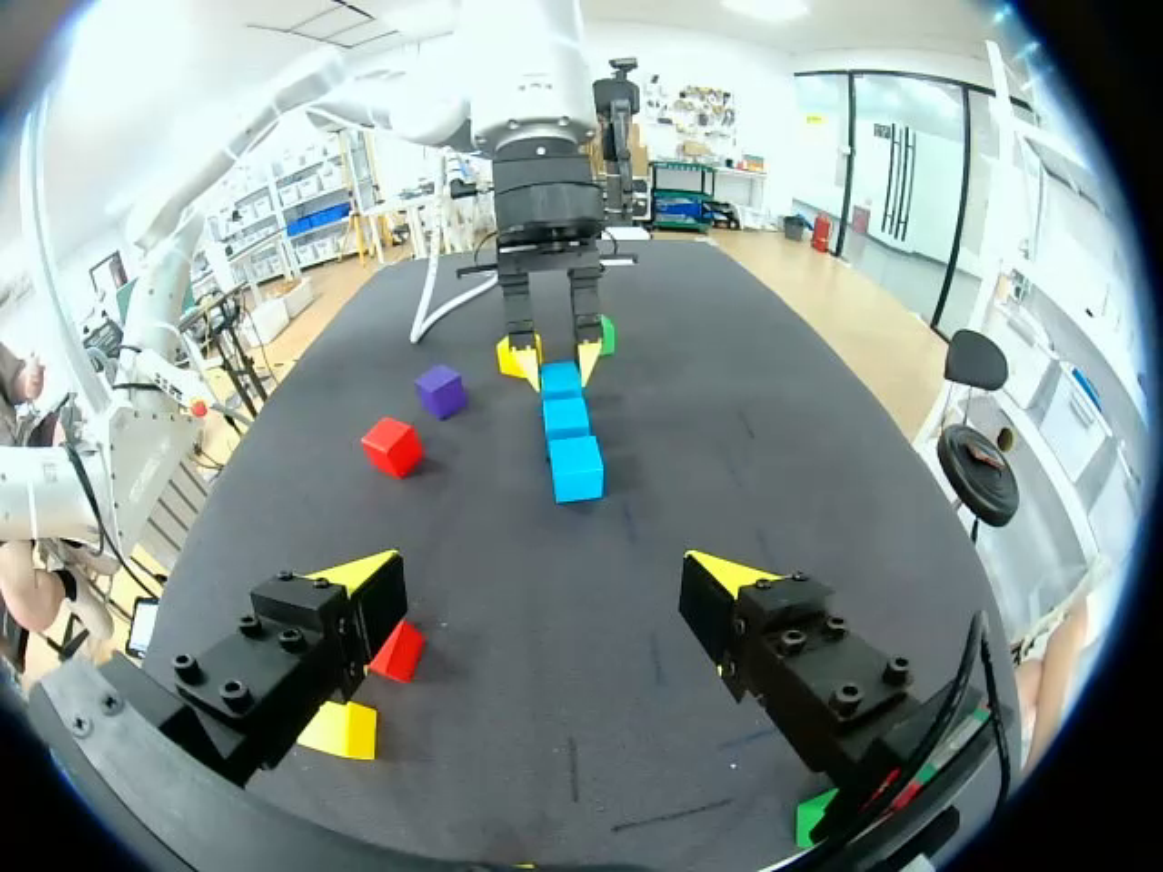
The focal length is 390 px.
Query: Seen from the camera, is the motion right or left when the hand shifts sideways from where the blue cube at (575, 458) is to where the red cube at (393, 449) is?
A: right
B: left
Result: B: left
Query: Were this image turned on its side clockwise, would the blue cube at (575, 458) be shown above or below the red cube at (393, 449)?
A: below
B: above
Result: A: below
